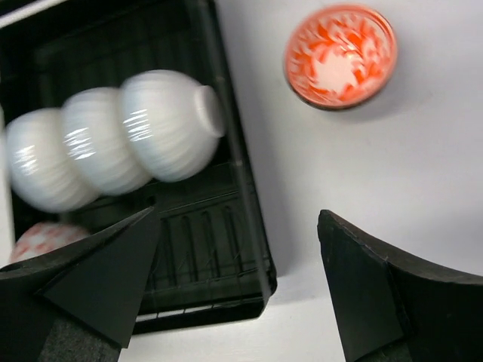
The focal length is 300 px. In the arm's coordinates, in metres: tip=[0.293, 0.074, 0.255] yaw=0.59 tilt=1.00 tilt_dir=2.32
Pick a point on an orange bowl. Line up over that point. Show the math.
Orange bowl: at (341, 53)
Going straight down, the gripper lands at: (291, 212)
Error right in the picture ≈ 0.067 m
Error up in the picture ≈ 0.193 m
Picture right, in the arm's axes = (cos(yaw), sin(yaw)) = (cos(0.59), sin(0.59)) = (0.831, 0.556)
Picture up, in the arm's axes = (-sin(yaw), cos(yaw)) = (-0.556, 0.831)
Move = error right × picture right + error up × picture up = 0.067 × (0.831, 0.556) + 0.193 × (-0.556, 0.831) = (-0.052, 0.198) m
Target = tip + move = (0.293, 0.074) + (-0.052, 0.198) = (0.241, 0.272) m
Length of the move = √((-0.052)² + 0.198²) = 0.205 m
Lined up to begin with (within 0.02 m)? 0.205 ≥ 0.02, so no
